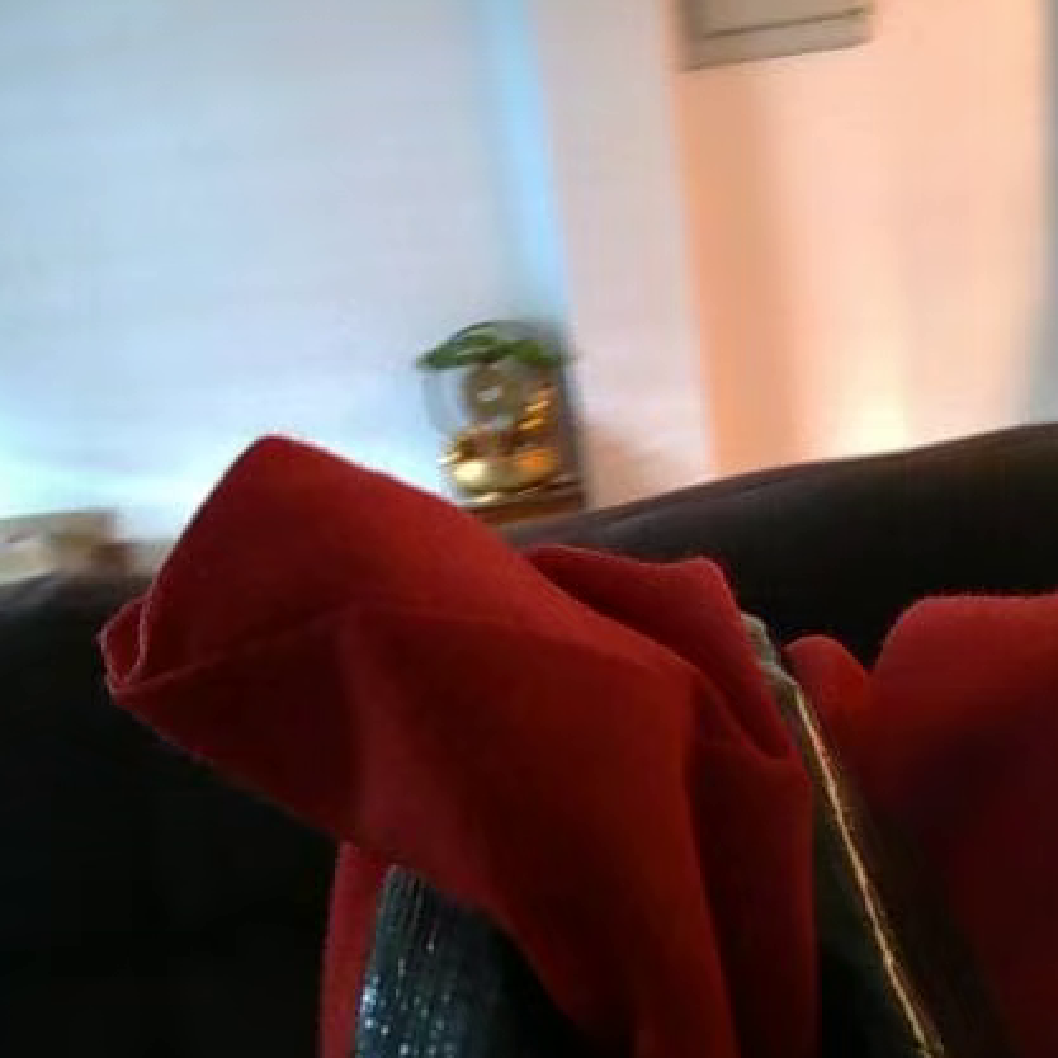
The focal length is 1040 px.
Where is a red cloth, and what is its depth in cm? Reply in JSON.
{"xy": [546, 729], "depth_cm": 5.8}
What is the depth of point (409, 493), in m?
0.071
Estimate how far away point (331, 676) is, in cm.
6.1
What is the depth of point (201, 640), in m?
0.063
